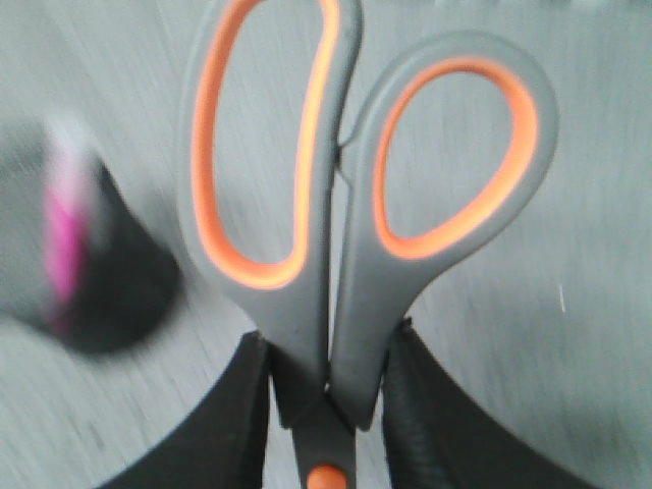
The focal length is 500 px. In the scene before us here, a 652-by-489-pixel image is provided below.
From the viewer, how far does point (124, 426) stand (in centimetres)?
28.5

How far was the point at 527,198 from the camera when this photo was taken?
11.8 cm

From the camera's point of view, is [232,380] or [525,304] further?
[525,304]

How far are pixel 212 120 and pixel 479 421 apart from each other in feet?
0.260

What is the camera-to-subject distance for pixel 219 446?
0.232 ft

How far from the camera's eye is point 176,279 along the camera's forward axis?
1.071 ft

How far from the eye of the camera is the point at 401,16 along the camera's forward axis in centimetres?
42.8

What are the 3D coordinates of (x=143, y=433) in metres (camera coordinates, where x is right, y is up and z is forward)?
(-0.105, -0.112, 0.283)

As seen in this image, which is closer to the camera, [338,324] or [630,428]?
[338,324]

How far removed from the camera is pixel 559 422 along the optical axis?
26.6 cm

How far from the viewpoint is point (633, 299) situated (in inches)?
11.57

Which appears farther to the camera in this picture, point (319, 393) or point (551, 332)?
point (551, 332)

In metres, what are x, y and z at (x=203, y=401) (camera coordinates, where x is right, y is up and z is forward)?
(-0.021, -0.028, 0.084)

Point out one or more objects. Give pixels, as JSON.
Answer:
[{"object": "scissors", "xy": [336, 204]}]

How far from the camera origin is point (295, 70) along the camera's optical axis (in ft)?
1.341

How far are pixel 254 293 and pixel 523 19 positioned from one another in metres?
0.398

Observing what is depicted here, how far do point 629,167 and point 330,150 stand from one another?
30.5 cm

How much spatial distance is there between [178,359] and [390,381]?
0.761 feet
